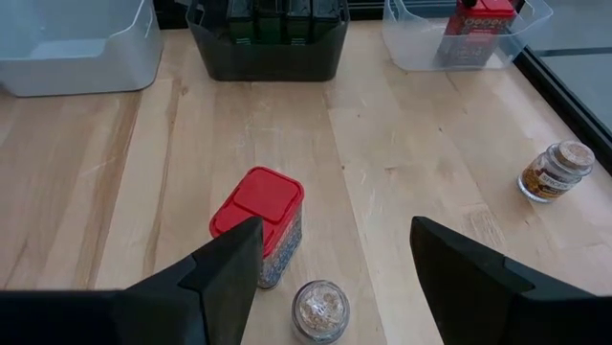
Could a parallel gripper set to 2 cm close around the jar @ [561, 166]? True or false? False.
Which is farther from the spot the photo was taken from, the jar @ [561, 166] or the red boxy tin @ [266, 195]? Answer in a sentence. Comparing the red boxy tin @ [266, 195] and the jar @ [561, 166], the more distant object is the jar.
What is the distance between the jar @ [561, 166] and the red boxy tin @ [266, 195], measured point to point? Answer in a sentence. Measured point to point, the jar @ [561, 166] and the red boxy tin @ [266, 195] are 27.5 cm apart.
